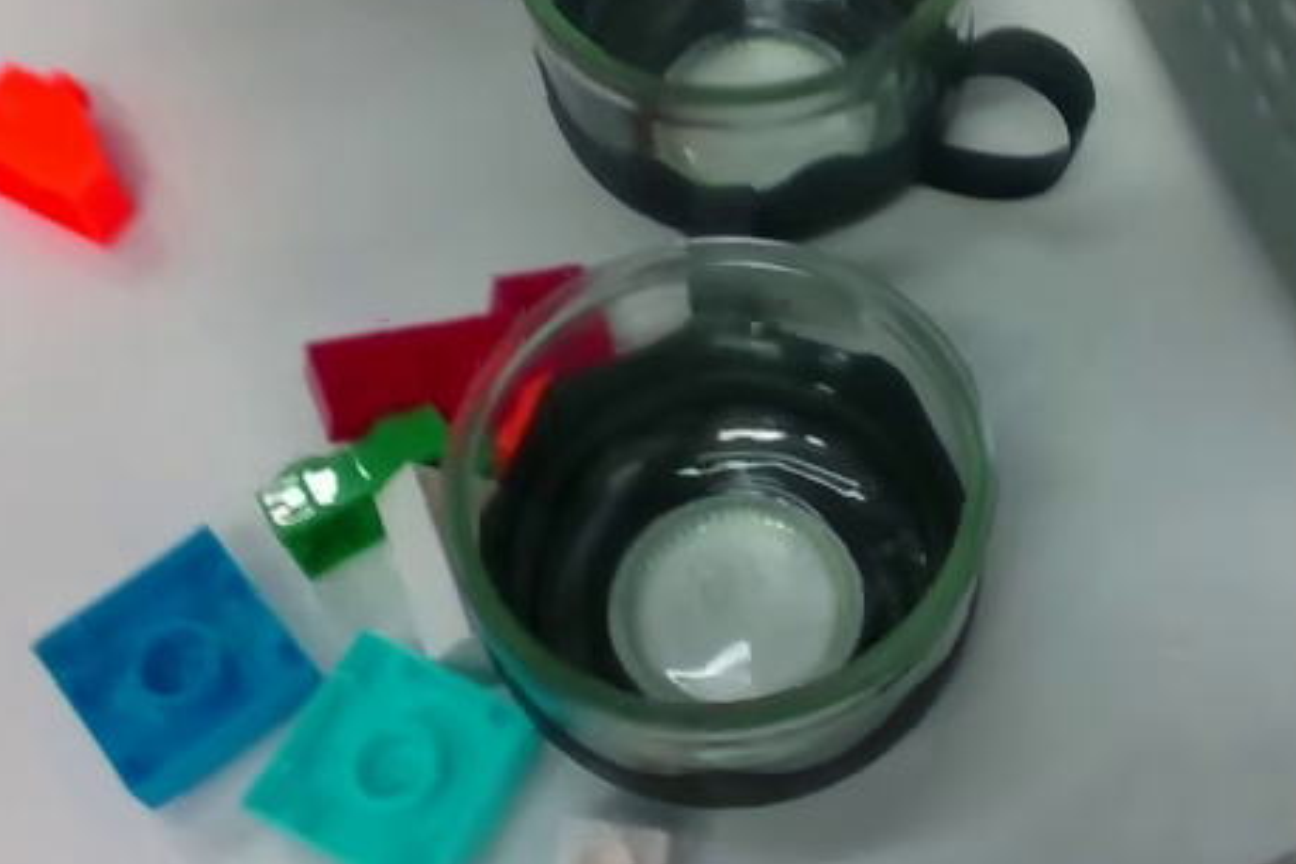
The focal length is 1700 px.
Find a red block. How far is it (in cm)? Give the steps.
Location: (26, 139)
Edge pixels: (11, 200), (91, 120)
Size in pixels = √((91 − 11)² + (200 − 120)²) = 113 px
Actual size ≈ 2.1 cm
Distance from the camera = focal length × actual size / size in pixels = 1700 × 2.1 / 113 = 31.6 cm
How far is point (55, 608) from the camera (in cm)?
27.7
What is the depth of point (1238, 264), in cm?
29.4
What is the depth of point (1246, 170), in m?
0.270
